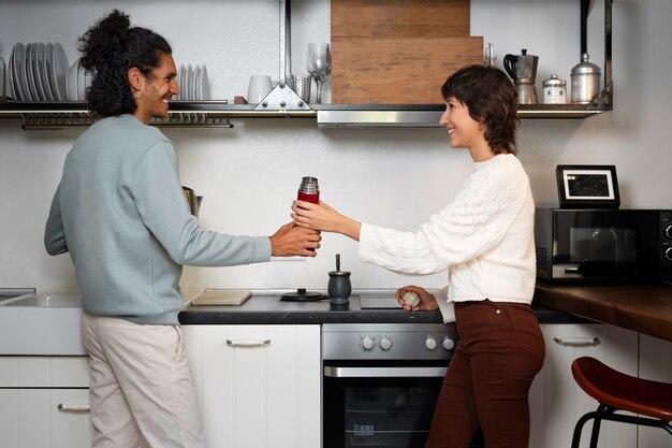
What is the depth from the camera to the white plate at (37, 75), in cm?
280.7
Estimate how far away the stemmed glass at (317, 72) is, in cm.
277.7
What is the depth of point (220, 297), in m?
2.730
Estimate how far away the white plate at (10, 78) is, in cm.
287.1
